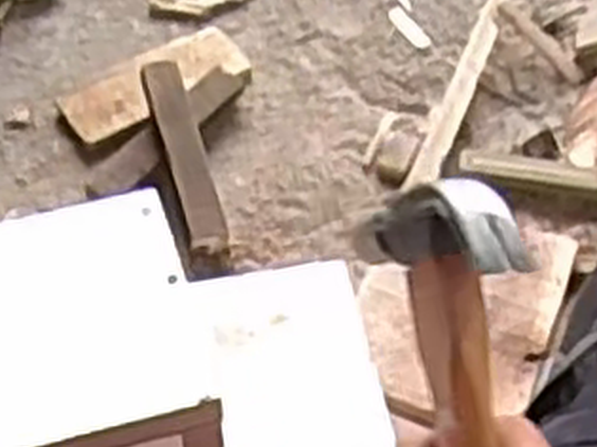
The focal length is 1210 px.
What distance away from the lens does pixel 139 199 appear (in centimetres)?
47.1

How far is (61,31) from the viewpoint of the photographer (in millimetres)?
1125

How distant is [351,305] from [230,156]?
1.424 feet

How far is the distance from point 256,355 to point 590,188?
0.48 m

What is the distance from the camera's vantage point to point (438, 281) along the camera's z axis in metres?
0.46

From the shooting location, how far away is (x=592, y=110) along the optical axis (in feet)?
3.54

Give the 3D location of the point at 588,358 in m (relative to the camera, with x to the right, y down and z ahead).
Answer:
(0.192, 0.091, 0.824)

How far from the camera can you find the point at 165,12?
1143 millimetres

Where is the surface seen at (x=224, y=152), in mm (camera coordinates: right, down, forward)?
(-64, -61, 1038)

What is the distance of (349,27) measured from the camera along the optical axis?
1133mm

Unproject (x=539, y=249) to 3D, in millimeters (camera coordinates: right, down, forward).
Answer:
(185, 20, 960)

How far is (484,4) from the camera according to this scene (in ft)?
3.69

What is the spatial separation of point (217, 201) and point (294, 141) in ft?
0.34

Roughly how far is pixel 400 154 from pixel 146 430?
648mm

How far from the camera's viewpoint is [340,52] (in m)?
1.11

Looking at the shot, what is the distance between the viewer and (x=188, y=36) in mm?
1115

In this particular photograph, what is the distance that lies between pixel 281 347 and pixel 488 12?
583mm
